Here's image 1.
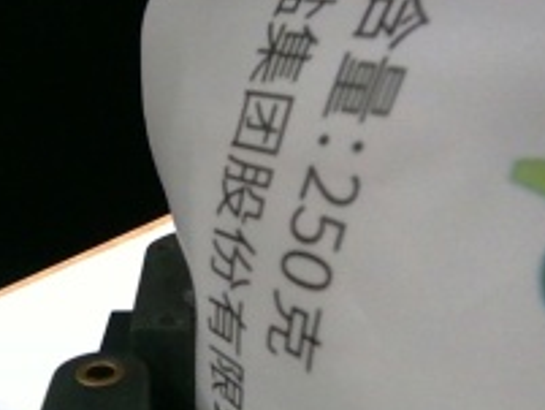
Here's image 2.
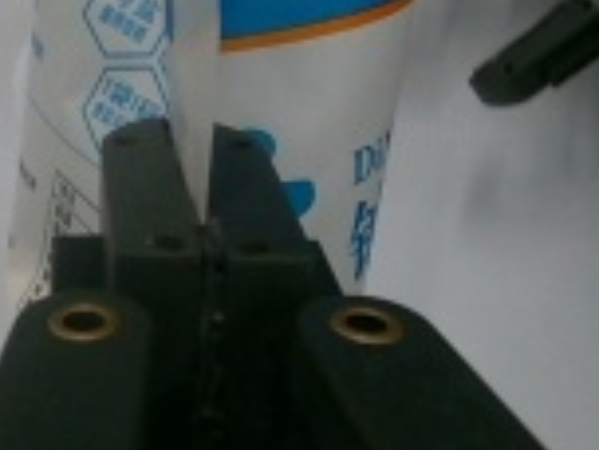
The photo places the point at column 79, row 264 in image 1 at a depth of three hundred eighty-eight millimetres.
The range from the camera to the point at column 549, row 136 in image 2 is three hundred thirty-six millimetres.
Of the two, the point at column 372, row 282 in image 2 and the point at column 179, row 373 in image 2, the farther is the point at column 372, row 282 in image 2.
